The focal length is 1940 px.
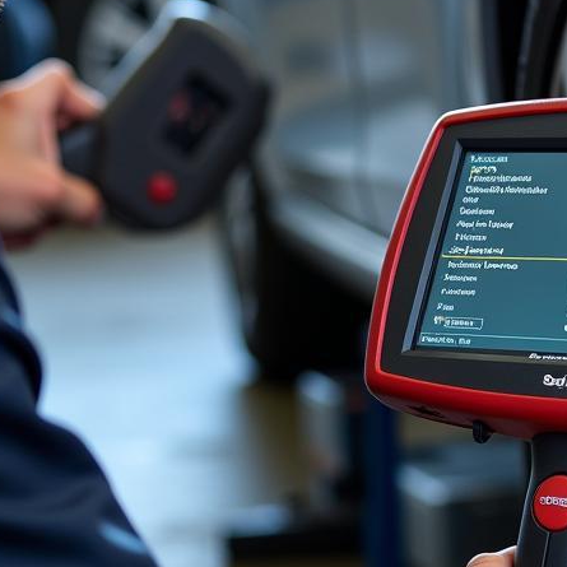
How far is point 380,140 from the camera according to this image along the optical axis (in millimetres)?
2194

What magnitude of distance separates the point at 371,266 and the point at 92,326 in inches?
94.4

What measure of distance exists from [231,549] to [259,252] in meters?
0.84

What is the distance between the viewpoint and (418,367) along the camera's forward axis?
45.6 inches

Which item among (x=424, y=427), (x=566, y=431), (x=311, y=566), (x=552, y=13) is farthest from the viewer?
(x=424, y=427)

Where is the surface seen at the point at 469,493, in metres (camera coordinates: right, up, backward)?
(0.25, -0.28, -2.57)

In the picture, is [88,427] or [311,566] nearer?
[311,566]

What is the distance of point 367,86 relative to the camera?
87.7 inches

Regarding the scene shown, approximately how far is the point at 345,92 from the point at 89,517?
5.18 feet

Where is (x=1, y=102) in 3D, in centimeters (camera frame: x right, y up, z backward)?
(-31, 20, -211)

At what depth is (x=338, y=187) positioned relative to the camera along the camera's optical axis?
2542 millimetres

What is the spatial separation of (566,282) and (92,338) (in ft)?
11.2

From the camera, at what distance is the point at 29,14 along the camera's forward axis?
16.3 feet

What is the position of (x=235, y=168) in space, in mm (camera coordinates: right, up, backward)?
(-56, 132, -2229)

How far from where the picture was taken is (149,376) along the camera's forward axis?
161 inches

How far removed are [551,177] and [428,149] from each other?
0.09 metres

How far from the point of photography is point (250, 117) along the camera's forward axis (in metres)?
2.24

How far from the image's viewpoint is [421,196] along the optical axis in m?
1.20

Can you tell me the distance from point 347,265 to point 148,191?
40 centimetres

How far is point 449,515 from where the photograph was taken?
2.54 m

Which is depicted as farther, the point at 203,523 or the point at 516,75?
the point at 203,523

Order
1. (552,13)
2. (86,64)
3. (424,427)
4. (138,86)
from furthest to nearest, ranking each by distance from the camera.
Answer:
1. (86,64)
2. (424,427)
3. (138,86)
4. (552,13)

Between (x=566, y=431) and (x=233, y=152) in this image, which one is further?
(x=233, y=152)
